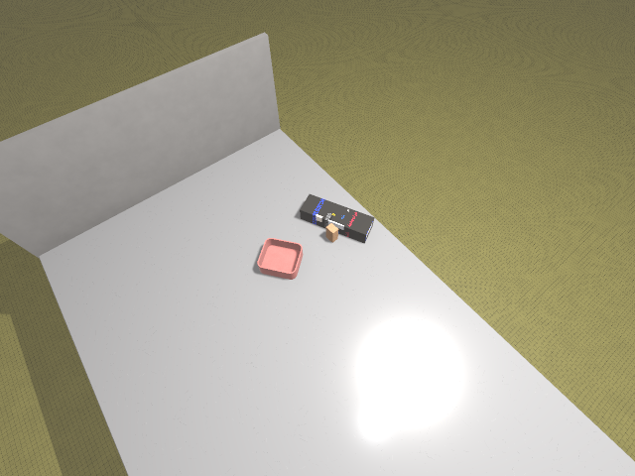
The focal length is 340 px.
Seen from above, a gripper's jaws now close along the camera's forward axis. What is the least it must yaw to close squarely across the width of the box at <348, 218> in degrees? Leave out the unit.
25
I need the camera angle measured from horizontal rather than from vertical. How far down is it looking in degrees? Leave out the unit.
59
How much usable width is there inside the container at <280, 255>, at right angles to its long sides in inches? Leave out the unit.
3.8
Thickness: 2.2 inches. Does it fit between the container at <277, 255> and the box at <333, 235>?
yes
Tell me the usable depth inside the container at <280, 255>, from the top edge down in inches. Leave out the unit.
1.6
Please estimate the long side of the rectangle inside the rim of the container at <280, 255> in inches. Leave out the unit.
4.4
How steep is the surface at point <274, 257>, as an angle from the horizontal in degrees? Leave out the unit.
0
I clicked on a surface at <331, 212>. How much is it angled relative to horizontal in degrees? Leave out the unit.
0
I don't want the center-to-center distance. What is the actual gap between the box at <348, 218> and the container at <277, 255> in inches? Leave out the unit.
4.2
